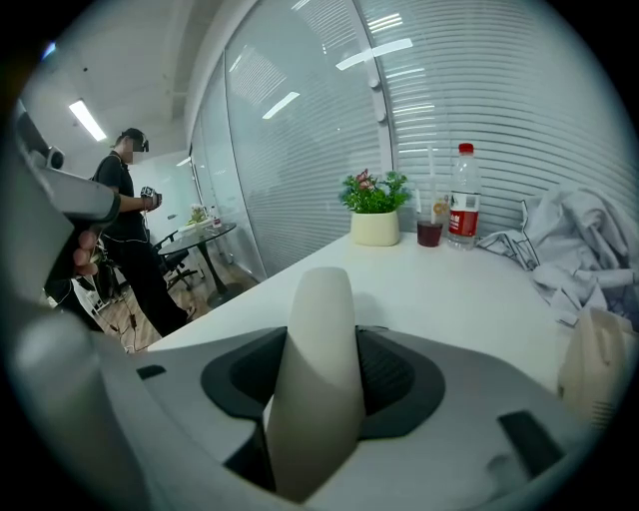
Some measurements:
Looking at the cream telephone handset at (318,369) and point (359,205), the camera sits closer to the cream telephone handset at (318,369).
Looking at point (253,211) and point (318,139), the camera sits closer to point (318,139).
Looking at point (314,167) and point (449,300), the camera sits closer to point (449,300).
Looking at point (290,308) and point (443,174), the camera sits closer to point (290,308).
